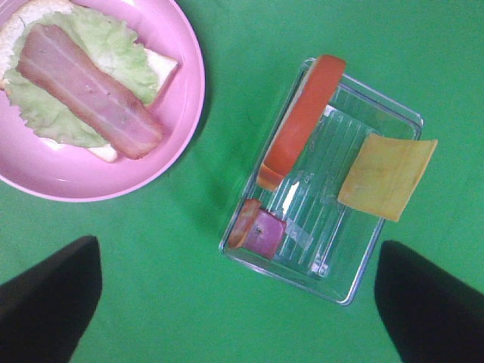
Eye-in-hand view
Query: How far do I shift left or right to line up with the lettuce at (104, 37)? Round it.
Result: Left 11 cm.
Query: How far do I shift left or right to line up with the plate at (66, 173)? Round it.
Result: Left 15 cm.
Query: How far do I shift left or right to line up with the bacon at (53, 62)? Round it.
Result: Left 15 cm.
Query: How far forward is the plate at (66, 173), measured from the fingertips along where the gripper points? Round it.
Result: 21 cm.
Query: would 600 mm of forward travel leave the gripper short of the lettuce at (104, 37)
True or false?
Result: False.
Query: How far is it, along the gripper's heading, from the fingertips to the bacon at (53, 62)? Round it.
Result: 23 cm.
